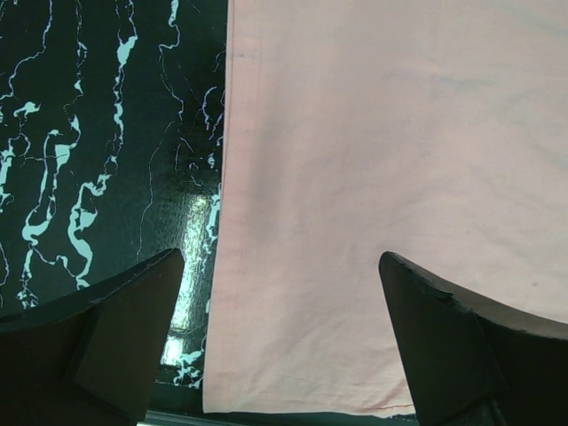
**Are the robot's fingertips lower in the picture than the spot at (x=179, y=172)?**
yes

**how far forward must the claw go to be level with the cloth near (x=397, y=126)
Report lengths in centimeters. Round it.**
20

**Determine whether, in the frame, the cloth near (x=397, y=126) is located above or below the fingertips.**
above

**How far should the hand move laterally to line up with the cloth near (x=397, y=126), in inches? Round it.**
right by 4

